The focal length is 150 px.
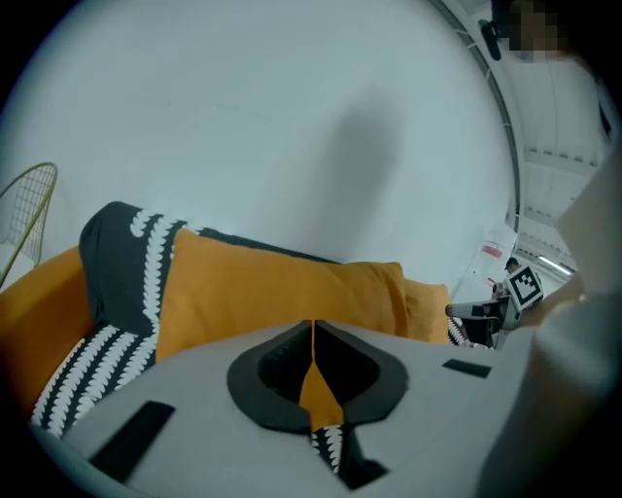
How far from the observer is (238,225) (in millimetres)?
340

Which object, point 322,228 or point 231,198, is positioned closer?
point 231,198

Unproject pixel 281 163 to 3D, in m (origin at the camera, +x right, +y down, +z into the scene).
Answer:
(-0.075, -0.200, 0.324)

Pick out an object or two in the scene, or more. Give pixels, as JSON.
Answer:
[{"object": "large cushion", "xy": [273, 293]}]

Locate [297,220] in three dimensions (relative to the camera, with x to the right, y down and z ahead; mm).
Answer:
(-38, -70, 382)

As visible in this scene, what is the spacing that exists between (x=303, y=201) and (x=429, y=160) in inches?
21.20

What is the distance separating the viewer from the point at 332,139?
0.334 metres

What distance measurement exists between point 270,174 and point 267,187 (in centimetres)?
3.1

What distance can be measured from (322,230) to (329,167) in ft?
0.560

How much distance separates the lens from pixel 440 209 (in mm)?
549

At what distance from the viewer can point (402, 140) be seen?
15.12 inches

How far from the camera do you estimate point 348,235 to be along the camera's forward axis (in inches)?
17.40

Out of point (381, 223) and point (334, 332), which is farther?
point (381, 223)

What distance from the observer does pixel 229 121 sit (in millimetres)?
253

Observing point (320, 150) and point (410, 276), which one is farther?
point (410, 276)

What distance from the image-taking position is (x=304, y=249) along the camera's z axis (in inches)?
16.14

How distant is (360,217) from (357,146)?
0.683 ft

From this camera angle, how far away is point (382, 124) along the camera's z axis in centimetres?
34.9
